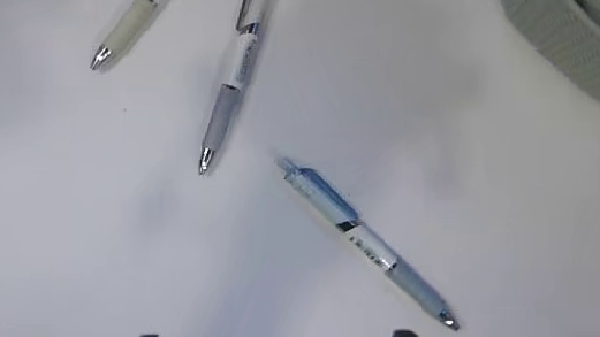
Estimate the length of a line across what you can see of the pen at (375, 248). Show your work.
Physical size ~ 14.7 cm
Opposite edges: (282, 158), (458, 328)
Size in pixels = sqrt((458 - 282)**2 + (328 - 158)**2) = 245 px
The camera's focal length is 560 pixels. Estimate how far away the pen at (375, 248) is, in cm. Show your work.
Depth = focal length * physical size / size in pixels = 560 * 14.7 / 245 = 33.6 cm
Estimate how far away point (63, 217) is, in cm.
34.9
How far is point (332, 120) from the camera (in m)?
0.345
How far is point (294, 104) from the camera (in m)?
0.345
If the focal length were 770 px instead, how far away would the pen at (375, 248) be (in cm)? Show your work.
Depth = focal length * physical size / size in pixels = 770 * 14.7 / 245 = 46.2 cm
